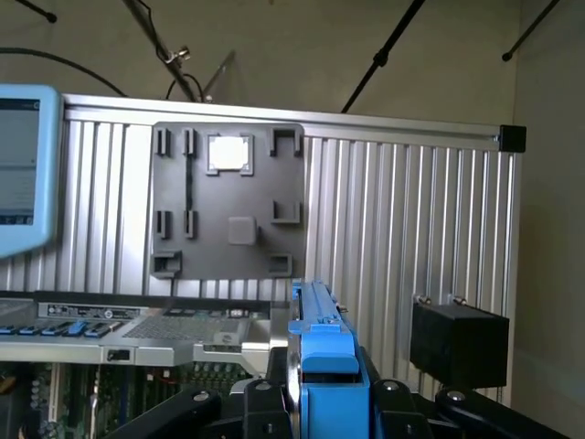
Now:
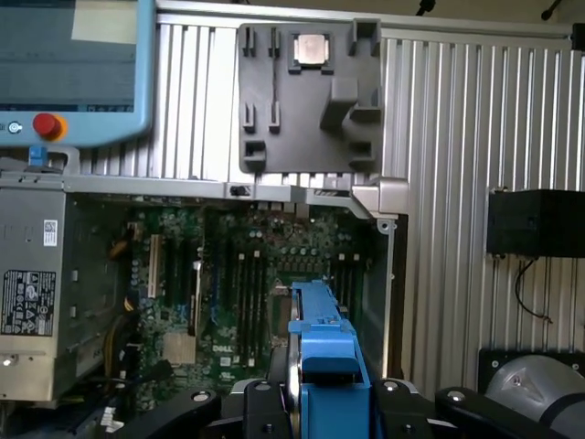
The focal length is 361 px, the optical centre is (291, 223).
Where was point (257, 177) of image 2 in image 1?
[173, 285]
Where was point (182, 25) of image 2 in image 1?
[94, 121]
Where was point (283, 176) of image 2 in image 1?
[201, 283]
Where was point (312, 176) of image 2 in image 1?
[231, 282]
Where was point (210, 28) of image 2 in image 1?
[124, 125]
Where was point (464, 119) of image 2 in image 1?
[391, 222]
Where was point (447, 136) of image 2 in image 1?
[373, 240]
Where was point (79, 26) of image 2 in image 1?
out of view
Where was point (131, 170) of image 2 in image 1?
[36, 278]
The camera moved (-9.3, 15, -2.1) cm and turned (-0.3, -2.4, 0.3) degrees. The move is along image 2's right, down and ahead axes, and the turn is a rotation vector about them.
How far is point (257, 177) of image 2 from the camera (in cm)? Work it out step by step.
In image 1: (173, 285)
Lens distortion: small
Corrected for the turn = (173, 285) rotated by (0.3, 2.4, -0.3) degrees = (190, 283)
Shift in y = 283 - 177 = 106 px
Pixels from centre = 283 - 223 = 60 px
Depth = (focal length · move down - pixels from centre · move ahead) / shift = (361 · 15 - 60 · (-2.1)) / 106 = (5415 - (-126)) / 106 = 5541 / 106 = 52.3 cm
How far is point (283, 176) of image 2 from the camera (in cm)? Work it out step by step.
In image 1: (201, 283)
Lens distortion: small
Corrected for the turn = (201, 283) rotated by (0.3, 2.4, -0.3) degrees = (217, 281)
Shift in y = 281 - 176 = 105 px
Pixels from centre = 281 - 223 = 58 px
Depth = (focal length · move down - pixels from centre · move ahead) / shift = (361 · 15 - 58 · (-2.1)) / 105 = (5415 - (-121.8)) / 105 = 5536.8 / 105 = 52.7 cm
